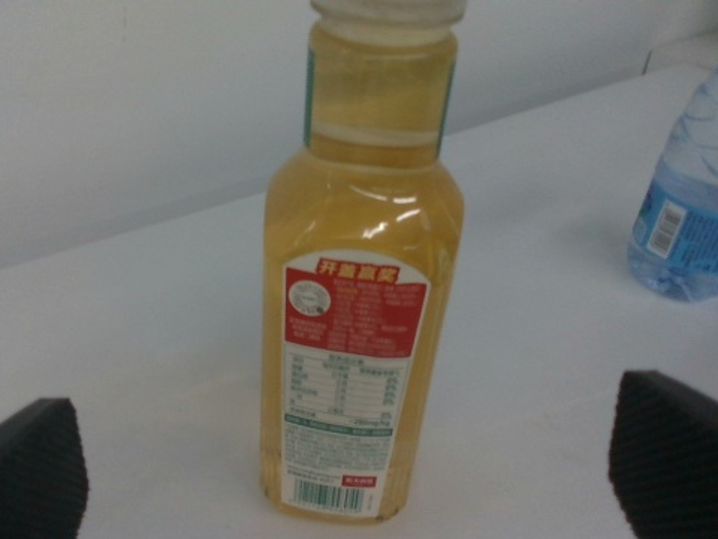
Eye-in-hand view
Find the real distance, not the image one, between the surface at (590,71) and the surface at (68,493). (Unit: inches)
28.7 inches.

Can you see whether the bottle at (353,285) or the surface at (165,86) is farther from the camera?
The surface at (165,86).

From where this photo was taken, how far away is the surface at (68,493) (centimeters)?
11.0 centimeters.

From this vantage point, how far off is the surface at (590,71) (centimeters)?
73.2 centimeters.

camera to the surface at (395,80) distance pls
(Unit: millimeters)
176 millimeters.

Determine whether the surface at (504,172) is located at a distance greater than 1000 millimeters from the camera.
No.

